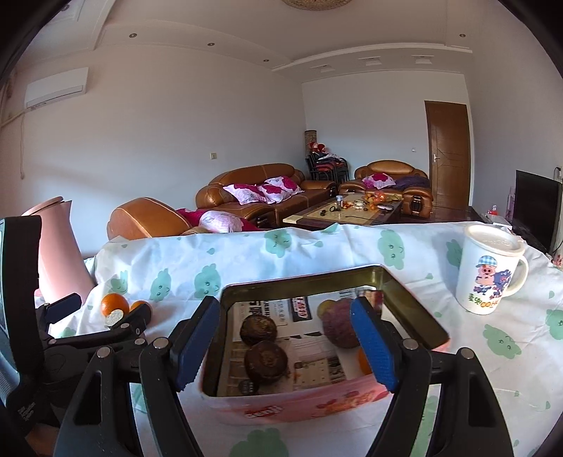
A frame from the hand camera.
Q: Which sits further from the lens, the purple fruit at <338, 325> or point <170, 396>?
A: The purple fruit at <338, 325>.
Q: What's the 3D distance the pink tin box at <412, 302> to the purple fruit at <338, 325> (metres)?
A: About 0.085 metres.
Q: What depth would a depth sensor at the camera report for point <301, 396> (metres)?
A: About 0.111 metres.
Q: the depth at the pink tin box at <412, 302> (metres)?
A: About 0.187 metres.
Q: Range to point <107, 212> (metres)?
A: About 1.692 metres.
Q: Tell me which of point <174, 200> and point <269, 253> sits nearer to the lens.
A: Point <269, 253>.
